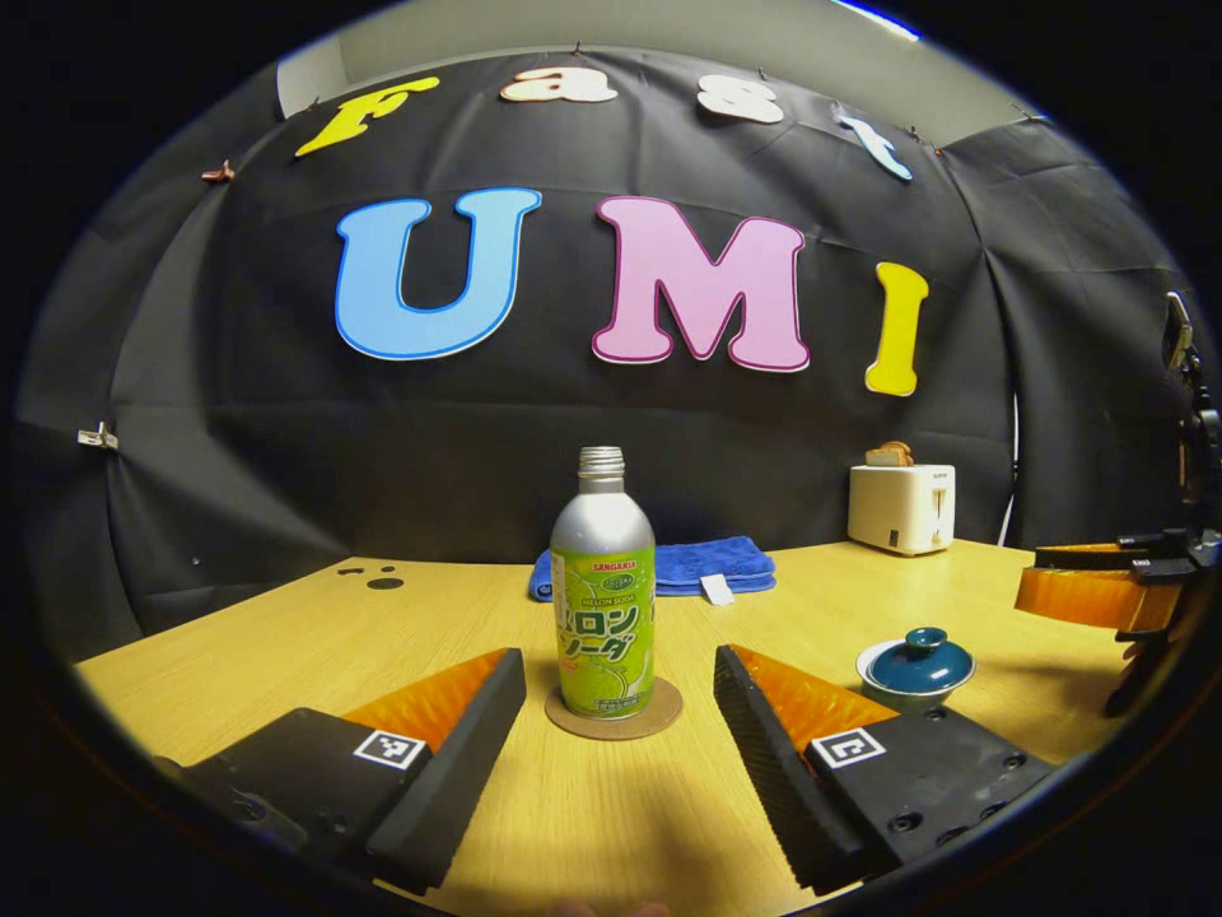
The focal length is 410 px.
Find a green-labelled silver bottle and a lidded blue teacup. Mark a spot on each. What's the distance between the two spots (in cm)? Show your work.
Green-labelled silver bottle: pixel (602, 599), depth ≈ 20.8 cm
Lidded blue teacup: pixel (915, 664), depth ≈ 15.3 cm
Difference across the image ≈ 17.6 cm
Depth difference = 20.8 - 15.3 = 5.5 cm
Distance = sqrt(difference across the image^2 + depth difference^2) = sqrt(17.6^2 + 5.5^2) = 18.4 cm
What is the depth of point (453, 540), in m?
0.578
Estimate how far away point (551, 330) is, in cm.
52.0
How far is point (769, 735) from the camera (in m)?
0.078
